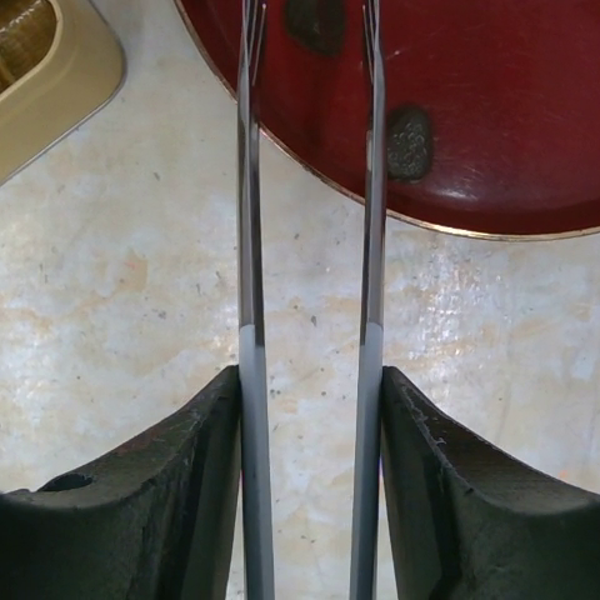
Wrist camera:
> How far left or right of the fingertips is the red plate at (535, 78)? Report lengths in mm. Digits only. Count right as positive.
96
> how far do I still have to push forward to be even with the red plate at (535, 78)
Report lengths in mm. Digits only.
147
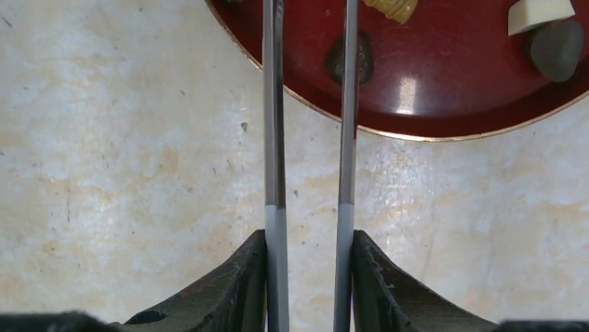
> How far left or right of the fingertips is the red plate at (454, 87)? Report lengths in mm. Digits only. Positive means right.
88
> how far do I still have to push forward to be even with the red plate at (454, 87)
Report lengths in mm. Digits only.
130
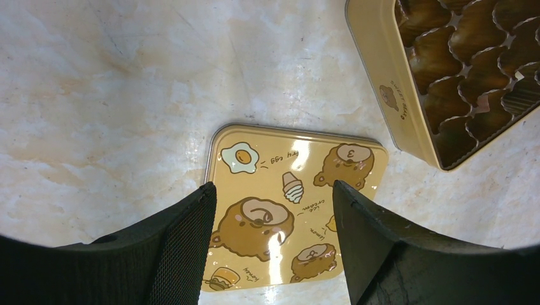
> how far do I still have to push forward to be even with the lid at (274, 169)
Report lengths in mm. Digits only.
70
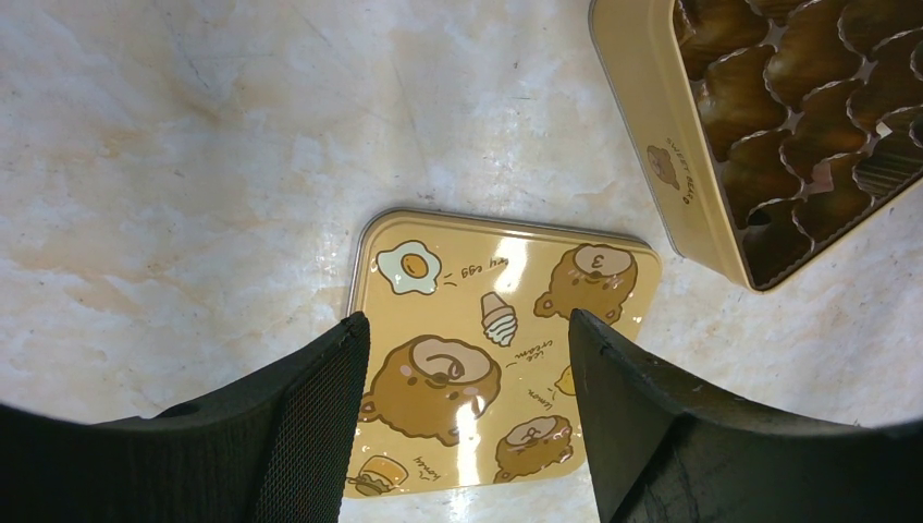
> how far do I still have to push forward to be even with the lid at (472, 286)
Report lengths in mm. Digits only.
73
